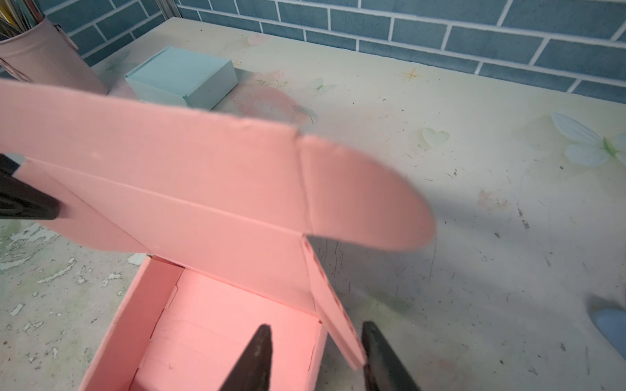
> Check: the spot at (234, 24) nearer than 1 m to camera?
yes
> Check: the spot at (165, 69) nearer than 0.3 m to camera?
no
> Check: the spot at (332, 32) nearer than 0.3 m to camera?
no
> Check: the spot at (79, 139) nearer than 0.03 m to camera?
no
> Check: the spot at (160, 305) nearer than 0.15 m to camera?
no
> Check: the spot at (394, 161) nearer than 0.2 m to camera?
no
